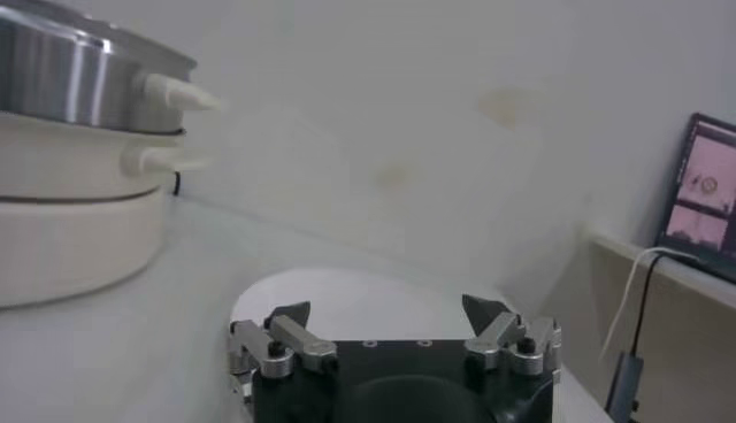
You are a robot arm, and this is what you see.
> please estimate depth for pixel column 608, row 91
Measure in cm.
Approx. 67cm
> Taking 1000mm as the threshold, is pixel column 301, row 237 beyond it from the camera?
No
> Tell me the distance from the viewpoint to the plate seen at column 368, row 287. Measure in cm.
Approx. 49cm
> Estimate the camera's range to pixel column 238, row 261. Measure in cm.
Approx. 49cm
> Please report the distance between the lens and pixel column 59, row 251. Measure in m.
Approx. 0.29m
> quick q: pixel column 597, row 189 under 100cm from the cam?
Yes
